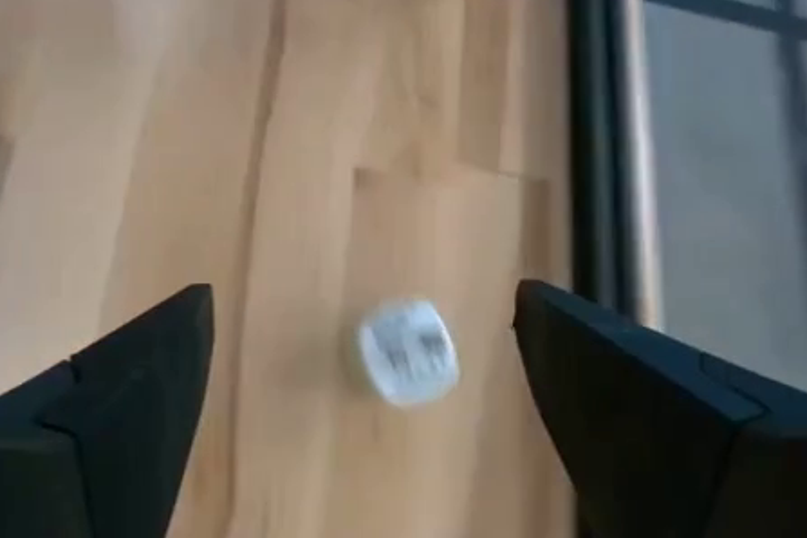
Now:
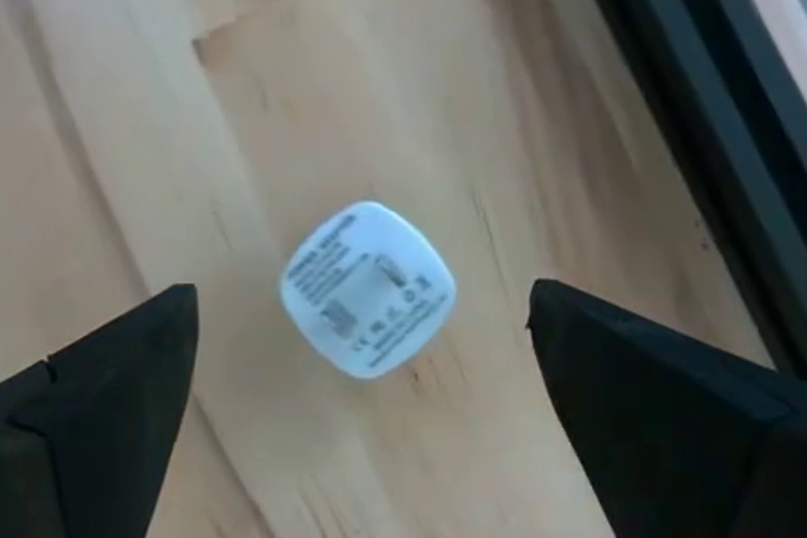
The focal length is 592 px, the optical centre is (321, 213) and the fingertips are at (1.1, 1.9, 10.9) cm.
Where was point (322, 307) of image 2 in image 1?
[388, 349]
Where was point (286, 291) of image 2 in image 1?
[364, 334]
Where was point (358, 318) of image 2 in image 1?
[408, 363]
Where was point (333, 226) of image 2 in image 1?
[404, 307]
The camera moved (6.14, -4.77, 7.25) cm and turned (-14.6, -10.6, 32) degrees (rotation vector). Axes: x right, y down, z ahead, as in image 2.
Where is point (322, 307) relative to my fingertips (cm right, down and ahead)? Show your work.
Match in image 1: (388, 349)
Lens distortion: small
With the camera's turn undone = (388, 349) rotated by (14.6, 10.6, -32) degrees = (519, 118)
Disparity in x = 519 - 322 = 197 px
Pixels from centre = 519 - 321 = 198 px
Depth = (focal length * move right - pixels from centre * move ahead) / disparity = (592 * 6.14 - 198 * 7.25) / 197 = (3634.88 - 1435.5) / 197 = 2199.38 / 197 = 11.2 cm
Right of the camera = (x - centre x) * depth / focal length = (322 - 321) * 11.2 / 592 = 0.0 cm
Down from the camera = (y - centre y) * depth / focal length = (307 - 213) * 11.2 / 592 = 1.8 cm
Offset = (right, down, depth) - fingertips = (0.0, 1.8, 11.2) - (1.1, 1.9, 10.9) = (-1.1, -0.1, 0.3) cm
Between the fingers? yes
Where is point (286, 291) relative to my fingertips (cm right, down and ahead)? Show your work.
Match in image 1: (364, 334)
Lens distortion: small
With the camera's turn undone = (364, 334) rotated by (14.6, 10.6, -32) degrees = (489, 118)
Disparity in x = 489 - 286 = 203 px
Pixels from centre = 489 - 321 = 168 px
Depth = (focal length * move right - pixels from centre * move ahead) / disparity = (592 * 6.14 - 168 * 7.25) / 203 = (3634.88 - 1218) / 203 = 2416.88 / 203 = 11.9 cm
Right of the camera = (x - centre x) * depth / focal length = (286 - 321) * 11.9 / 592 = -0.7 cm
Down from the camera = (y - centre y) * depth / focal length = (291 - 213) * 11.9 / 592 = 1.6 cm
Offset = (right, down, depth) - fingertips = (-0.7, 1.6, 11.9) - (1.1, 1.9, 10.9) = (-1.8, -0.3, 1.0) cm
Between the fingers? maybe
